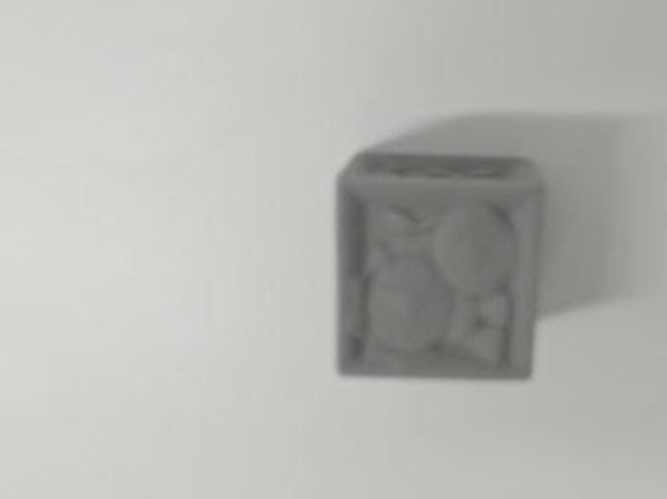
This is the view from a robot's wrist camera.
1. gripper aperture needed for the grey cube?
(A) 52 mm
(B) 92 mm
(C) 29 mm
(A)
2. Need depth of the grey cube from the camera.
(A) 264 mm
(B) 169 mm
(A)
